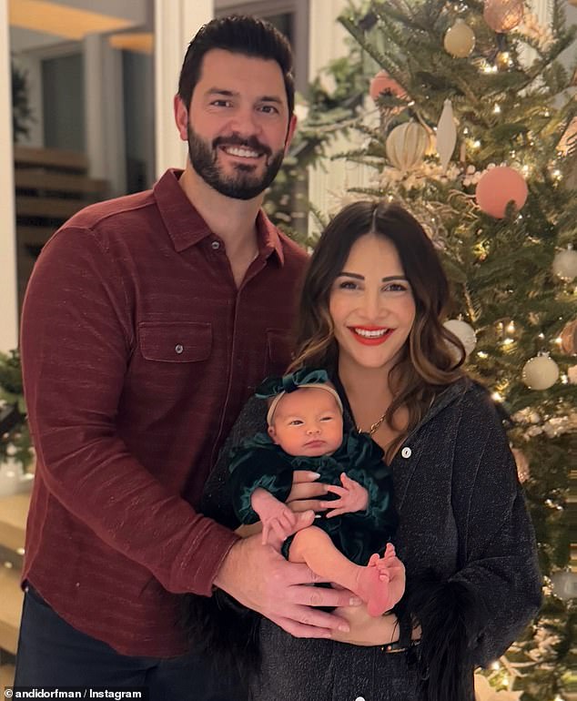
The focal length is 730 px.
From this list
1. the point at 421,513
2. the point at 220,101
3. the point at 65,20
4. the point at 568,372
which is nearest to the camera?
the point at 421,513

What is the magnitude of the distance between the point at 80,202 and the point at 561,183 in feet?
8.49

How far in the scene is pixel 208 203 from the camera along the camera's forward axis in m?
1.60

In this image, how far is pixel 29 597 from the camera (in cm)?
162

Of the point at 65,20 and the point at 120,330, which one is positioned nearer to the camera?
the point at 120,330

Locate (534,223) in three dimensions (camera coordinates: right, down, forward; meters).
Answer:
(0.59, -0.30, 1.75)

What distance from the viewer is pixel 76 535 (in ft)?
5.03

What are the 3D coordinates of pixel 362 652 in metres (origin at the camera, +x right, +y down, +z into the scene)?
(0.13, 0.52, 1.25)

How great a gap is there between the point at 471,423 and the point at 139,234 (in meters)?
0.77

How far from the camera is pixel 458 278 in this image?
1.74 m

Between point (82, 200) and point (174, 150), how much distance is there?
535 millimetres

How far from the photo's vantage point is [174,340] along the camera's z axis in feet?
4.86

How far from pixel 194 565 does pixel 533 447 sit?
98 centimetres

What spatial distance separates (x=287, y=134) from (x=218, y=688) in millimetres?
1243

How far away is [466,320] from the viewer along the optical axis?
1.87 meters

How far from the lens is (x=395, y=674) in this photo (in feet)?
4.06

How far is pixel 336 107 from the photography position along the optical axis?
3.37 m

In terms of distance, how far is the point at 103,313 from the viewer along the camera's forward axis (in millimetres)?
1408

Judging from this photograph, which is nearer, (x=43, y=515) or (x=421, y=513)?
(x=421, y=513)

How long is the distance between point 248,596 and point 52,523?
55 centimetres

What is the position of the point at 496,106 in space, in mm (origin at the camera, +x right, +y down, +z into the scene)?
(539, -634, 1893)

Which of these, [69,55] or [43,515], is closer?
[43,515]

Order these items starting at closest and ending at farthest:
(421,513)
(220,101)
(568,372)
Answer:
(421,513) < (220,101) < (568,372)
